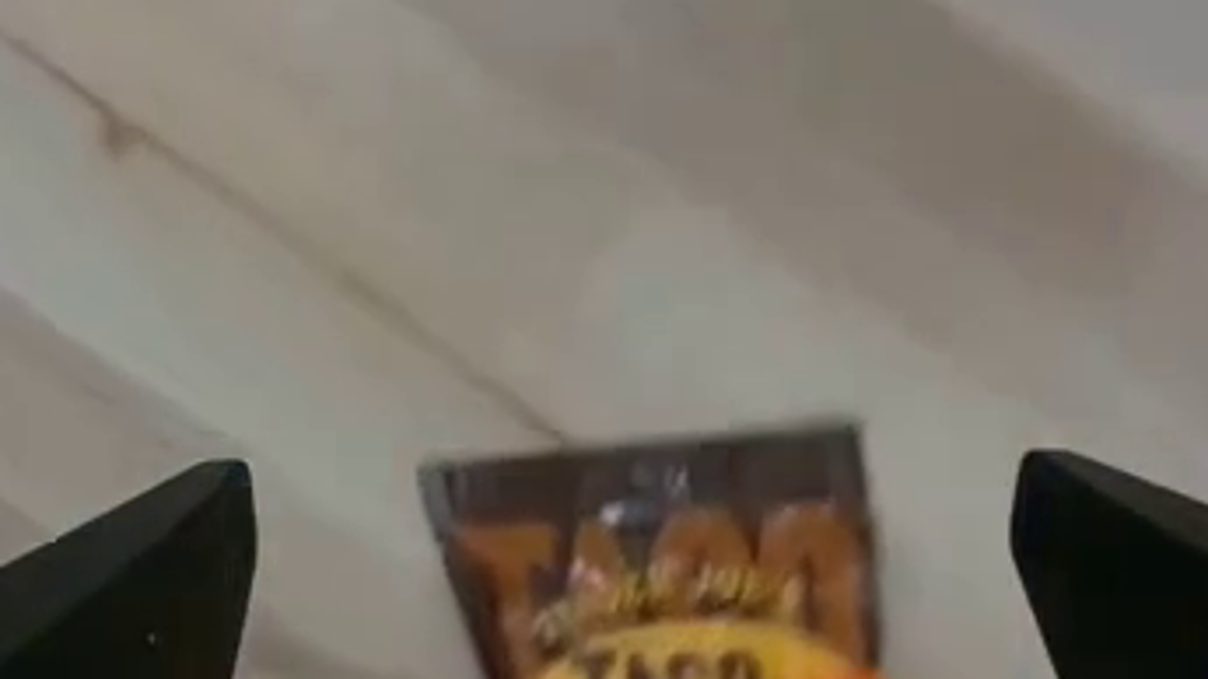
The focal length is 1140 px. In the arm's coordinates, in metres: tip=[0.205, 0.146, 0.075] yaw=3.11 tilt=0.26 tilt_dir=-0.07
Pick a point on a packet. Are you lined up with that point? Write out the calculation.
Packet: pixel (667, 582)
Where the gripper would land: (755, 265)
Offset right in the image: about -0.010 m
Offset up in the image: about -0.055 m
Image right, in the arm's axes = (cos(yaw), sin(yaw)) = (cos(3.11), sin(3.11)) = (-1.000, 0.032)
Image up, in the arm's axes = (-sin(yaw), cos(yaw)) = (-0.032, -1.000)
Move = offset right * image right + offset up * image up = -0.010 * (-1.000, 0.032) + (-0.055) * (-0.032, -1.000) = (0.012, 0.055) m
New position = tip + move = (0.205, 0.146) + (0.012, 0.055) = (0.217, 0.201) m
Distance to move = sqrt(0.012^2 + 0.055^2) = 0.056 m
Lined up (within 0.02 m)? 0.056 >= 0.02, so no
